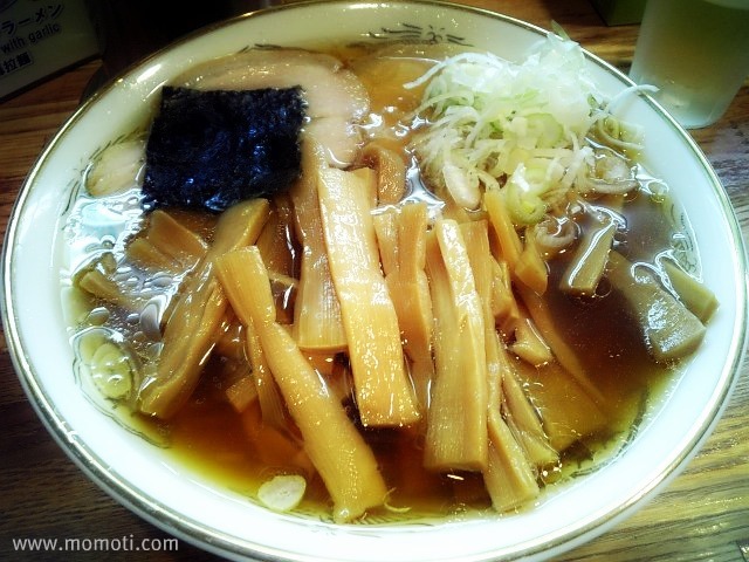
**Looking at this photo, what's the depth of the bamboo shoot strip @ column 501, row 440?**
Approx. 24.2 cm.

**Can you tell how far point column 112, row 398 is from the camera?**
Approx. 25.8 cm.

**Report the point-to-point distance between the bamboo shoot strip @ column 501, row 440 and the shredded leek @ column 514, row 128.**
Approx. 11.9 cm.

